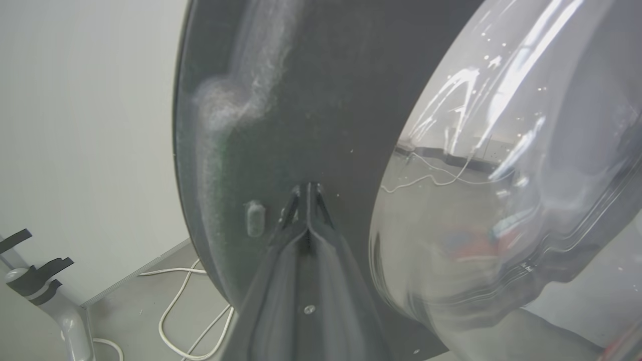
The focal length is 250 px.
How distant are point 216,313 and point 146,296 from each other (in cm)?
26.6

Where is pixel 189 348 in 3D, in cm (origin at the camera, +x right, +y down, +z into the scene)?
(-34.0, 46.4, 62.8)

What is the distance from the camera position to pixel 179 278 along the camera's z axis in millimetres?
818

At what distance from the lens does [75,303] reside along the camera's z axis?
2.139 ft

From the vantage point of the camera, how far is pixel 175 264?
0.867 m

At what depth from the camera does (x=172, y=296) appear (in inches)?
30.01

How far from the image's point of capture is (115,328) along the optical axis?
0.683m

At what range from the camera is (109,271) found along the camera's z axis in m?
0.680

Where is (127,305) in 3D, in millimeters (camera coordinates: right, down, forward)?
(-601, 418, 745)

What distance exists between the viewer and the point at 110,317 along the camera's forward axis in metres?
0.715

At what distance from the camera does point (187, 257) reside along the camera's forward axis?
2.891ft

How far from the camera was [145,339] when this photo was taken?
653 mm

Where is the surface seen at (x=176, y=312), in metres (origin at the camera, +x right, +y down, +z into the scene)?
(-0.424, 0.417, 0.717)

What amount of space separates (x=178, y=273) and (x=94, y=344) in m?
0.274
